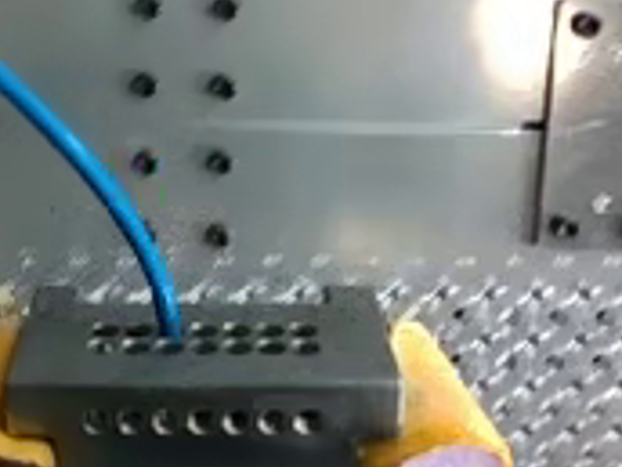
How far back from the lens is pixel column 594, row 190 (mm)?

Pixel column 594, row 190 sits about 454 mm away.

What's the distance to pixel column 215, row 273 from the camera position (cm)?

Estimated at 44.5 cm.

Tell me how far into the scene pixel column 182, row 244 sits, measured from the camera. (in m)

It's about 0.440 m away.

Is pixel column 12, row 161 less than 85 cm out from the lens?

Yes

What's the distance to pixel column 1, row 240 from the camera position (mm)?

I'd estimate 429 mm.

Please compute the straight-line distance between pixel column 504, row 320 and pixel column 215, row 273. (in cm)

About 12.4 cm apart.

